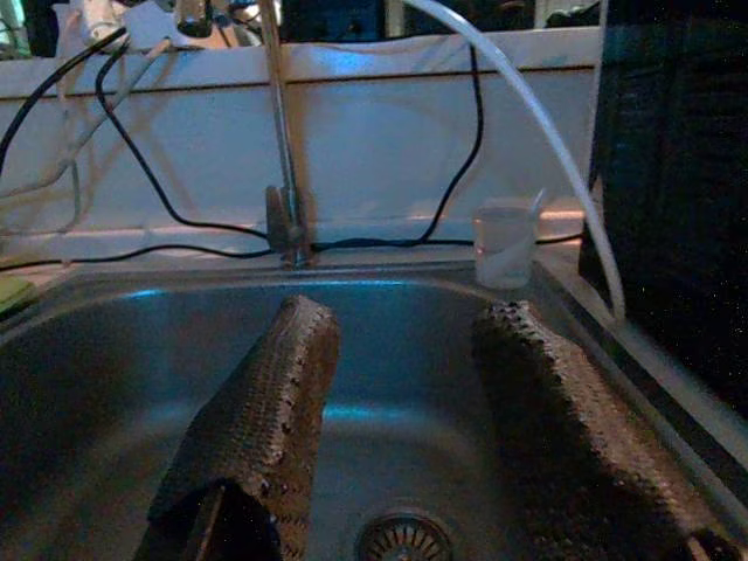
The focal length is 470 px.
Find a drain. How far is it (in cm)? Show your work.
Location: (404, 538)
Edge pixels: (359, 537), (449, 537)
Apparent size = 449 - 359 = 90 px
Real size ≈ 8.0 cm
Distance from the camera = focal length * real size / apparent size = 470 * 8.0 / 90 = 41.8 cm
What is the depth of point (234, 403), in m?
0.07
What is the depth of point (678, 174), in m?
0.30
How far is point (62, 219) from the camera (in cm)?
58.8
